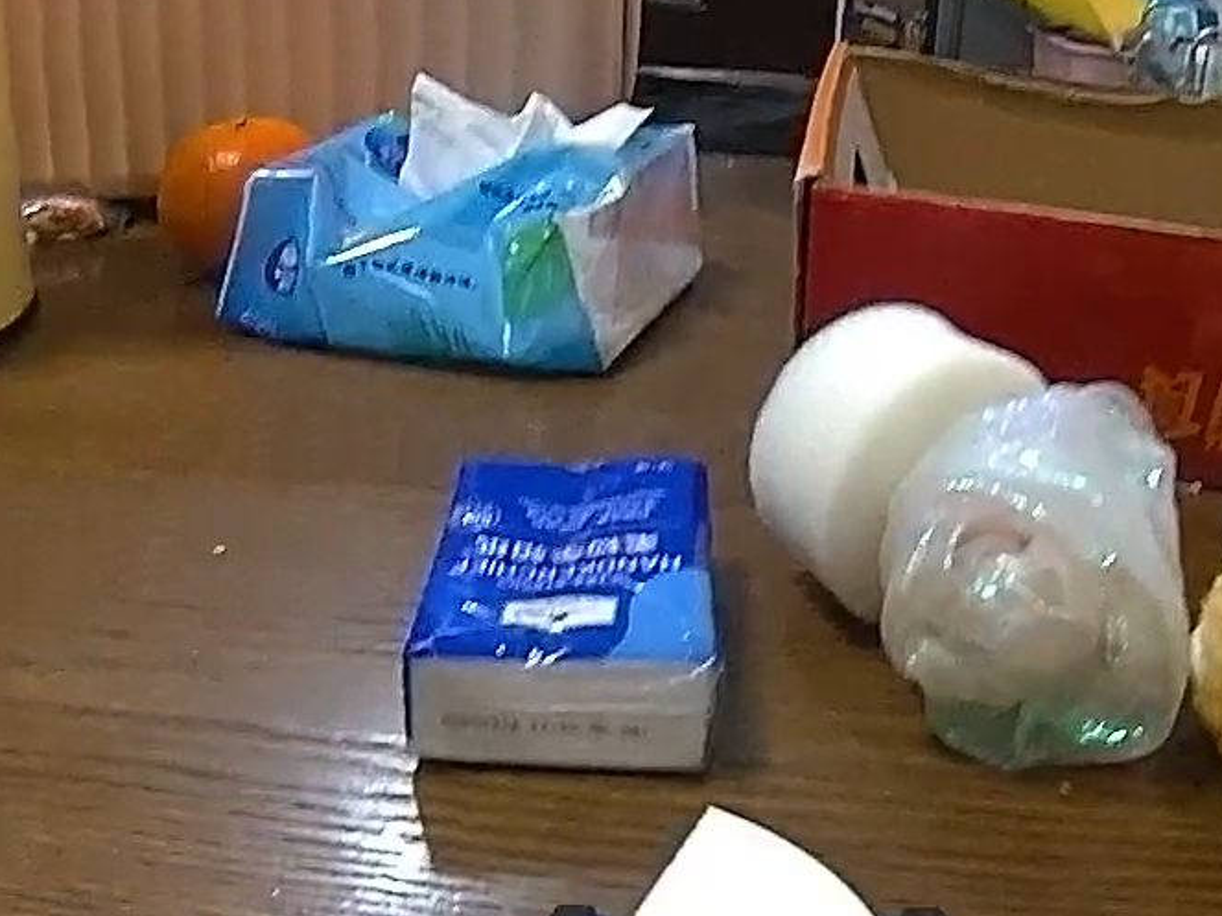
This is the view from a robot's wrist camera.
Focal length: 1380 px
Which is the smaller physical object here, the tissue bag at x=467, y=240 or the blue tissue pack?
The blue tissue pack

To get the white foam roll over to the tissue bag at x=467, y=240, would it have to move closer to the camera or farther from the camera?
Farther

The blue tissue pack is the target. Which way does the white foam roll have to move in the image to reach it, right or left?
Left

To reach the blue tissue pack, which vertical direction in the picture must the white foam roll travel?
Down

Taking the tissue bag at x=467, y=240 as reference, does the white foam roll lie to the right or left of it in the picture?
Right

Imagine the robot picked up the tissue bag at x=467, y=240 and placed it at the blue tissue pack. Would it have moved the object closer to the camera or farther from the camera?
Closer

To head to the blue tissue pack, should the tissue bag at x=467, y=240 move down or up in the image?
Down

